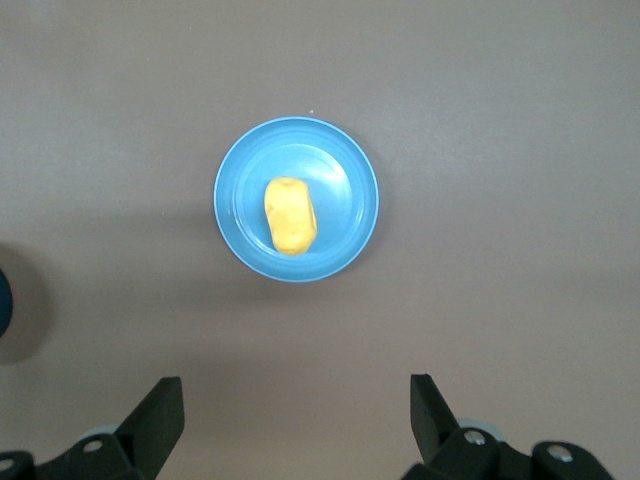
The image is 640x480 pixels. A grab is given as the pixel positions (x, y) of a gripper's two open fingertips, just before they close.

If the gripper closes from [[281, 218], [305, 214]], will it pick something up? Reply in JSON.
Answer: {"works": false, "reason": "too_narrow"}

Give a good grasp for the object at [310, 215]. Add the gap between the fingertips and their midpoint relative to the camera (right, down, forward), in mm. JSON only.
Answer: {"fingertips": [[263, 220], [323, 208]], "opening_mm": 73, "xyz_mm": [-35, -32, 465]}

